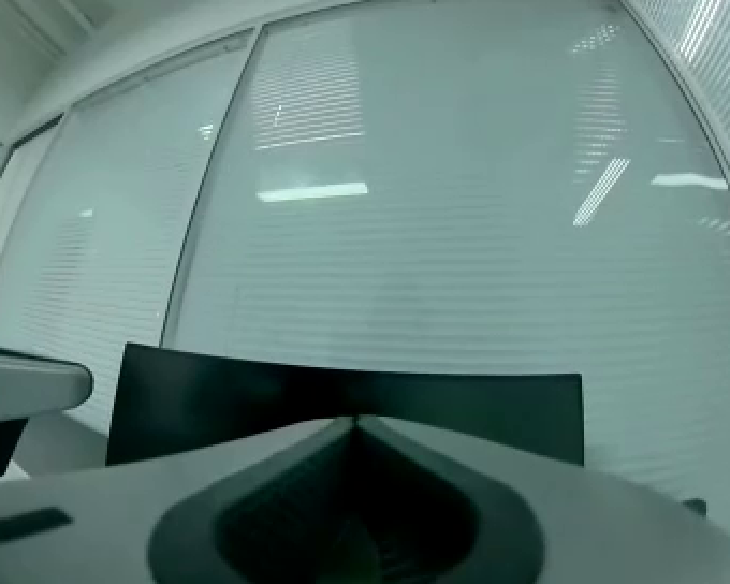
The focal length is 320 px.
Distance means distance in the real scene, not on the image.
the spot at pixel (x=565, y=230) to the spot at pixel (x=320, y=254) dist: 453 mm
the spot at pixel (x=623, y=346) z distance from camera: 449 mm
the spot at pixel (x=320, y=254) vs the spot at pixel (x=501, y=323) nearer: the spot at pixel (x=501, y=323)
